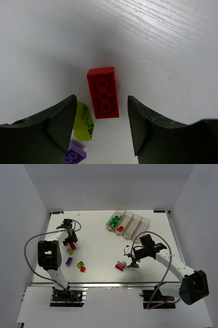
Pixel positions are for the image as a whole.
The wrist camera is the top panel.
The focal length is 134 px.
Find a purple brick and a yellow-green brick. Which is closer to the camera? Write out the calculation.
Purple brick: at (74, 155), depth ≈ 21.8 cm
Yellow-green brick: at (83, 121), depth ≈ 17.2 cm
Compare the depths: 17.2 < 21.8
Closer: yellow-green brick
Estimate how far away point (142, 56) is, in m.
0.16
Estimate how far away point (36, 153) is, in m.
0.07
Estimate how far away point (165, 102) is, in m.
0.19
